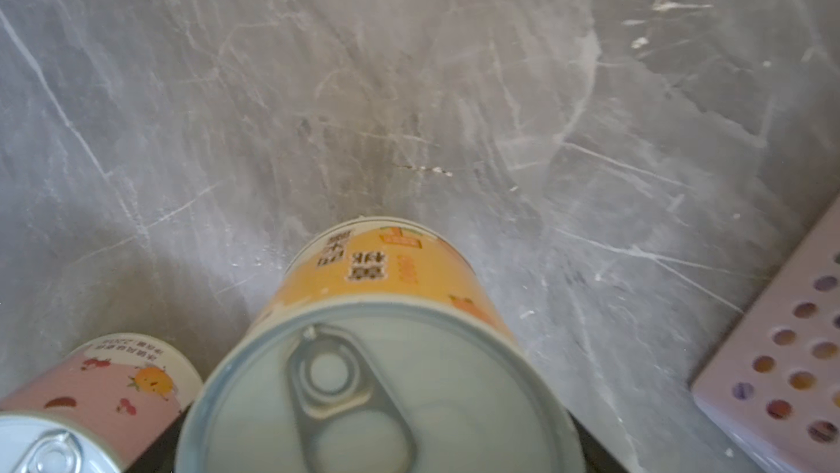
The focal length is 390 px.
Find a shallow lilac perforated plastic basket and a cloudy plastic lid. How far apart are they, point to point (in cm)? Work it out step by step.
Shallow lilac perforated plastic basket: pixel (806, 386), depth ≈ 15.4 cm
Cloudy plastic lid: pixel (448, 465), depth ≈ 7.2 cm
Gap in the image plane ≈ 16.2 cm
Depth gap = 15.4 - 7.2 = 8.2 cm
Total distance = √(gap in the image plane² + depth gap²) = √(16.2² + 8.2²) = 18.2 cm
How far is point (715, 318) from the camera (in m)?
0.196
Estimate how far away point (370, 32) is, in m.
0.179
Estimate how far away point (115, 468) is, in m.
0.116
